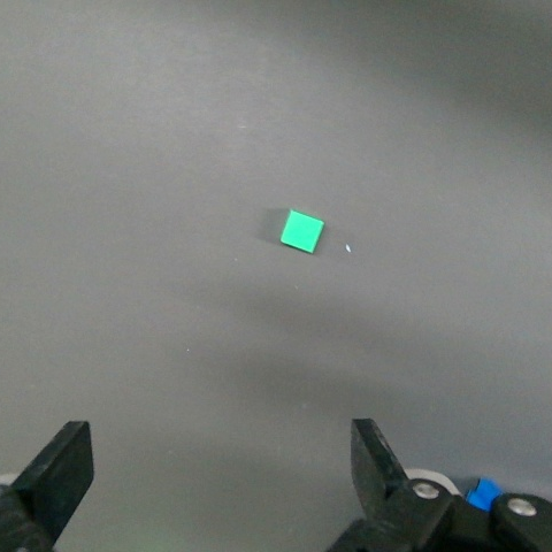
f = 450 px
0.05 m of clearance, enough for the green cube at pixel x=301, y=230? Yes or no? Yes.
